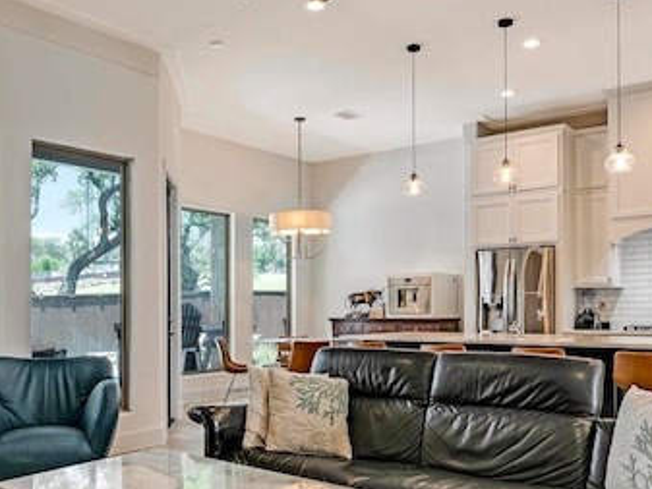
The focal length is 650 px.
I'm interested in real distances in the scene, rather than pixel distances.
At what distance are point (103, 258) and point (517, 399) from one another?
11.5ft

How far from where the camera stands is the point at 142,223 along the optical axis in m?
5.35

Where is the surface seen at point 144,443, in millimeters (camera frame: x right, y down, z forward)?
(-1450, 1594, 5121)

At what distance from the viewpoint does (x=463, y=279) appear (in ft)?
25.7

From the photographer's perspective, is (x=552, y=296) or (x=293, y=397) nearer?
(x=293, y=397)

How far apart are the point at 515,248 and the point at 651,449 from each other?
188 inches

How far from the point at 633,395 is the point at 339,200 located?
22.3 ft

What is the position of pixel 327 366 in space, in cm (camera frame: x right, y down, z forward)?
(1, 70, 368)

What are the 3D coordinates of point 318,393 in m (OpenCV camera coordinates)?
(-0.04, 0.78, 3.34)

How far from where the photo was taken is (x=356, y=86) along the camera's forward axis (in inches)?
247

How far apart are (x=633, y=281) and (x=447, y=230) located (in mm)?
2305

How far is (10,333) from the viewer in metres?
4.45

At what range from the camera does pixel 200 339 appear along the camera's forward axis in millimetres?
7882

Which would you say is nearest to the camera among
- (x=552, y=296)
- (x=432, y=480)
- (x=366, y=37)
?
(x=432, y=480)

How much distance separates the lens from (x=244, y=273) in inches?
329

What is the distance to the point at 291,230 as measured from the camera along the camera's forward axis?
6.76 m

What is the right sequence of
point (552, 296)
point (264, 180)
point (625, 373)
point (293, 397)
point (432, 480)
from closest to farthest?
point (432, 480) < point (293, 397) < point (625, 373) < point (552, 296) < point (264, 180)

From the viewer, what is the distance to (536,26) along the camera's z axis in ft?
16.2

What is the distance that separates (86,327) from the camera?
5051 mm

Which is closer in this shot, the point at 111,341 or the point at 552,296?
the point at 111,341

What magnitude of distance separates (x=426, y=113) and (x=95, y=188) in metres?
3.59

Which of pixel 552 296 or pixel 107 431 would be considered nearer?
pixel 107 431

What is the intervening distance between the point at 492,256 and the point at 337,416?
13.8 feet
